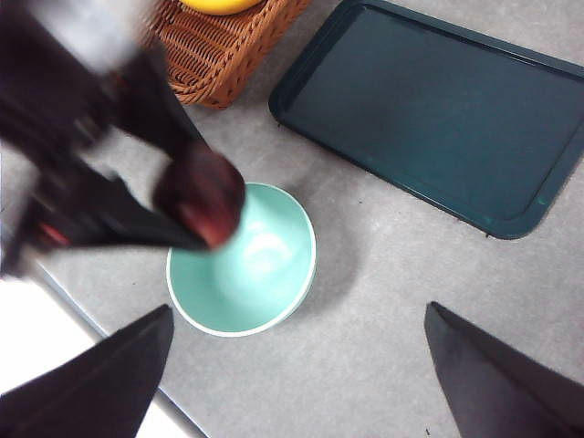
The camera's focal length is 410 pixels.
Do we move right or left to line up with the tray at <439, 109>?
right
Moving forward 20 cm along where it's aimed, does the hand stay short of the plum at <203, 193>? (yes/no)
no
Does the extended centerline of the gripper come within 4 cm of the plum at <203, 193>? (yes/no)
no
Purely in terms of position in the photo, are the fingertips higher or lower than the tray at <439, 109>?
lower
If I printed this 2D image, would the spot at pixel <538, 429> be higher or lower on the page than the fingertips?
lower
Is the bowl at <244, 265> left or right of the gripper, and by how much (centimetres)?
left: 5.0 cm
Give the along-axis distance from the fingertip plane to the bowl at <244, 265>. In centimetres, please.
22.4 cm
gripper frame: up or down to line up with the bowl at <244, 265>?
down
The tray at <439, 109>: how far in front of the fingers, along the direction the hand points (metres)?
0.272 m
